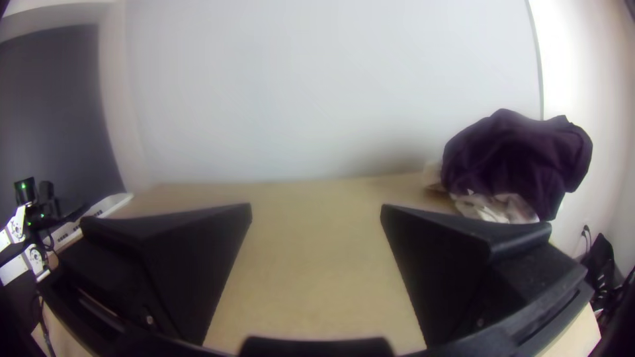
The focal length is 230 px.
Could you estimate how far the spot at pixel 366,172 is from the camera? Reply in plain English.
Judging by eye, the spot at pixel 366,172 is 28.1 inches from the camera.
For my depth test, please say which of the spot at pixel 183,71 and the spot at pixel 457,84 is the farther object. Reply in plain English.
Of the spot at pixel 183,71 and the spot at pixel 457,84, the one farther from the camera is the spot at pixel 183,71.
Estimate the true distance between the spot at pixel 344,172 and the spot at pixel 457,84. Reply in plain English.
A straight line from the spot at pixel 344,172 to the spot at pixel 457,84 would be 17.8 inches long.
What's the spatial distance between the spot at pixel 331,139 and the spot at pixel 183,71? Reply in plain English.
The Euclidean distance from the spot at pixel 331,139 to the spot at pixel 183,71 measures 26.9 inches.
Find how much deeper the spot at pixel 163,181 is than the spot at pixel 438,238 in this image. Reply in plain English.
The depth of the spot at pixel 163,181 exceeds that of the spot at pixel 438,238 by 39.3 inches.
how far away is the spot at pixel 331,139 from the camera in this shot
Reply in plain English.
Along the camera's viewing axis, the spot at pixel 331,139 is 28.1 inches out.
